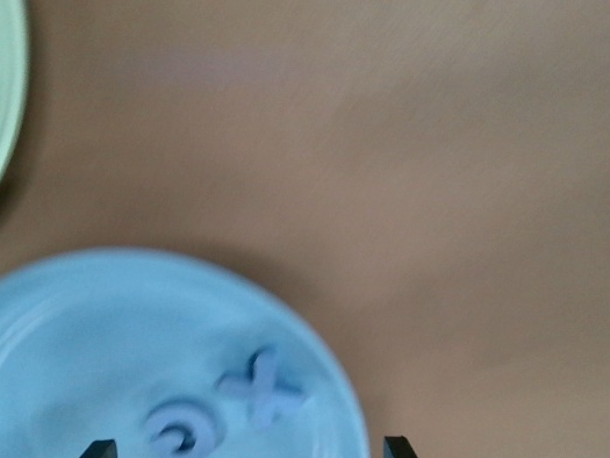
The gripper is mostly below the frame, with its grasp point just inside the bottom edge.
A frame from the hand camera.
Query: Is the gap between the fingertips and the blue plate at column 26, row 384 smaller than 20 cm?
Result: Yep.
